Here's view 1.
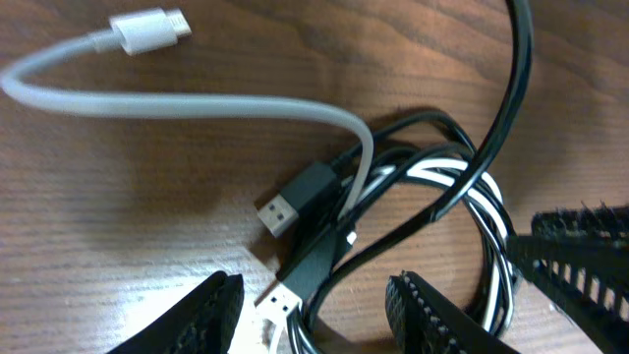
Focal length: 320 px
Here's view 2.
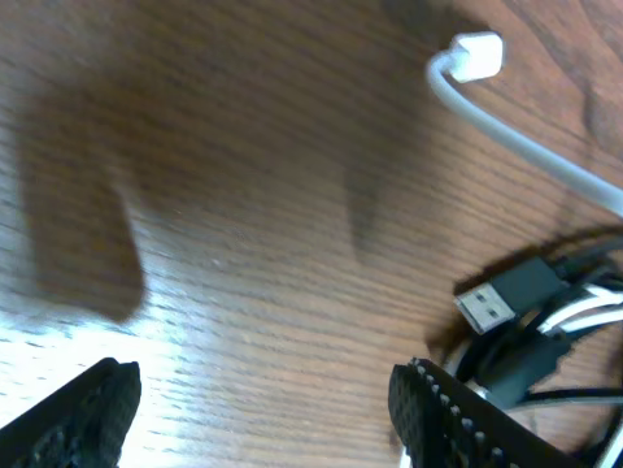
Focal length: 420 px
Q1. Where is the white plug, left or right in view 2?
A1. Right

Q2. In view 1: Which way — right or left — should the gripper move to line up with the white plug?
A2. Left

